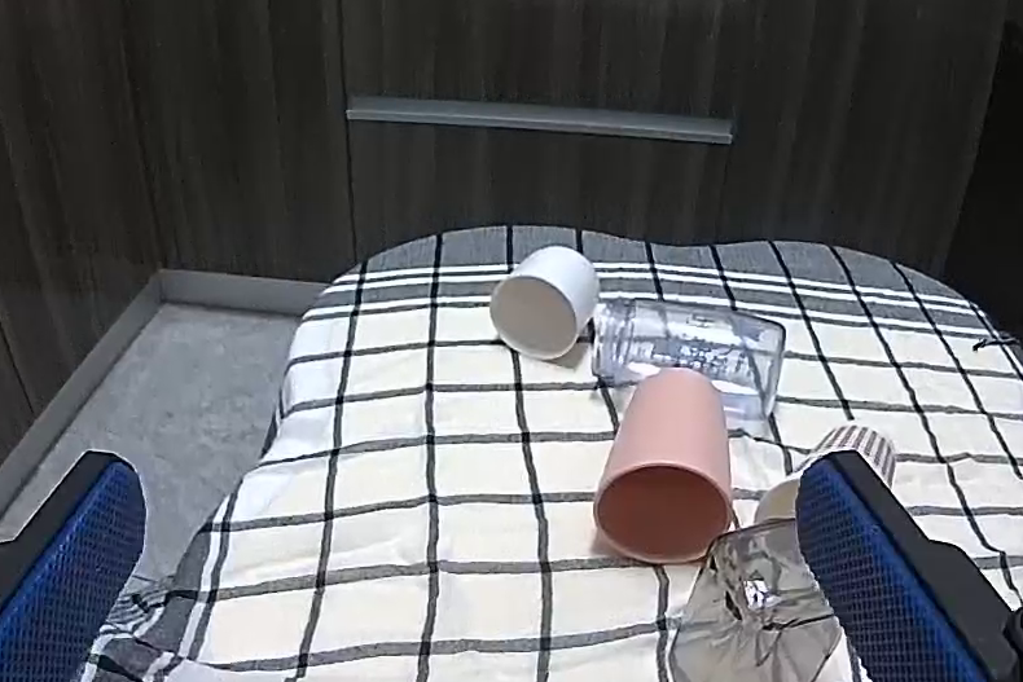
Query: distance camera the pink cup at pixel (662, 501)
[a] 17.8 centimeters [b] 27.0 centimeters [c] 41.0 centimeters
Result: c
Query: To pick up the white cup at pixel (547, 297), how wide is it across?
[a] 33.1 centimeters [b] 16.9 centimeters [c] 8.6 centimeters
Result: c
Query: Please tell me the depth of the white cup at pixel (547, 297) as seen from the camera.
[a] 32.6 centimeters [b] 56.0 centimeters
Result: b
